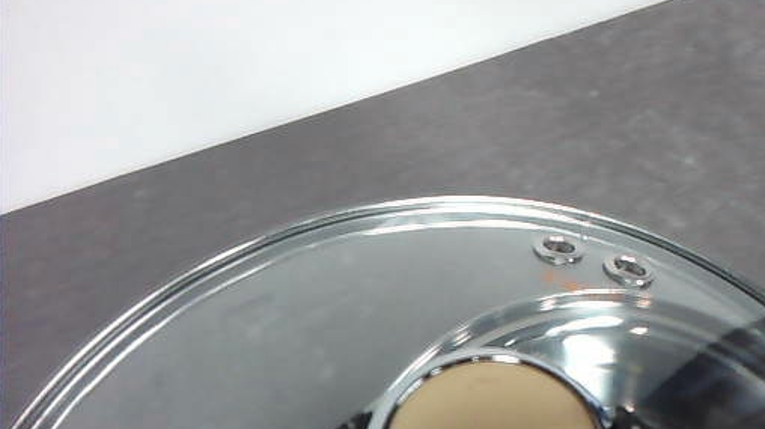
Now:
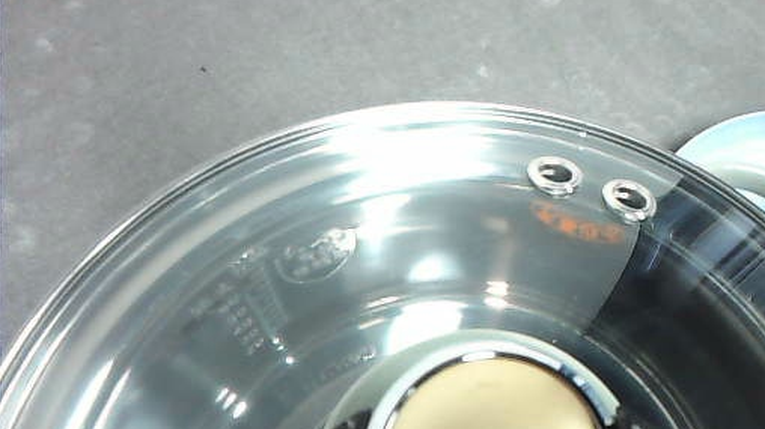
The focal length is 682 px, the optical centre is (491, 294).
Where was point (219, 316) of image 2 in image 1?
hidden
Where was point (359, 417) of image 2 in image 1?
on the gripper
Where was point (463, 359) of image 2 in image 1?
moved
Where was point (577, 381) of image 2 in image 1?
moved
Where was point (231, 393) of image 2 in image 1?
out of view
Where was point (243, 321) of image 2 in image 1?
hidden
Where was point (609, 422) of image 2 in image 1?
on the gripper
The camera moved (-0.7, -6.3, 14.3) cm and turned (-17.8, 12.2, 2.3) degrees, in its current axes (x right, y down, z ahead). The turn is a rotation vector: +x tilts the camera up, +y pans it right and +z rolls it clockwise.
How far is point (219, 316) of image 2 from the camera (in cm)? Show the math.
In image 1: hidden, so can't triangulate
Estimated depth ≈ 20.6 cm
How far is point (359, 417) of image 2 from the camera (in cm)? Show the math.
In image 1: it moves with the camera, so can't triangulate
Estimated depth ≈ 12.5 cm
